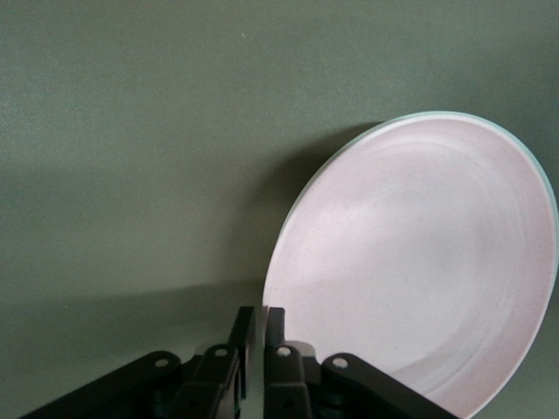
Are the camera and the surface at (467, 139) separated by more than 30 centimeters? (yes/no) No.
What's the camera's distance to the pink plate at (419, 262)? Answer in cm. 19.7 centimeters.
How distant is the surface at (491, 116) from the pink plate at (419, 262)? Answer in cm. 10.6 centimeters.
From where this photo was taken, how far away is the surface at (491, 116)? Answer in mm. 213 millimeters.
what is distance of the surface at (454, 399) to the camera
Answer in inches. 8.2 inches.
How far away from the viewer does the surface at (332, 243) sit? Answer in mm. 180 millimeters.
